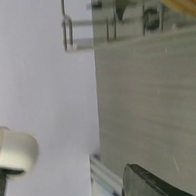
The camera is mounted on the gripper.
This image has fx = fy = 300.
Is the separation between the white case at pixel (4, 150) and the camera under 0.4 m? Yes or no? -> Yes.
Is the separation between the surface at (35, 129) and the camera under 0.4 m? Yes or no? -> No.
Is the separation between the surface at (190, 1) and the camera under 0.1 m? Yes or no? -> No.
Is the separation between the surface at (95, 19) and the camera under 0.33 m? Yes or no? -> No.
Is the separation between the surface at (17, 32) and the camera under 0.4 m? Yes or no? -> No.
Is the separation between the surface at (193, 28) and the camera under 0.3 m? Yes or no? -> No.
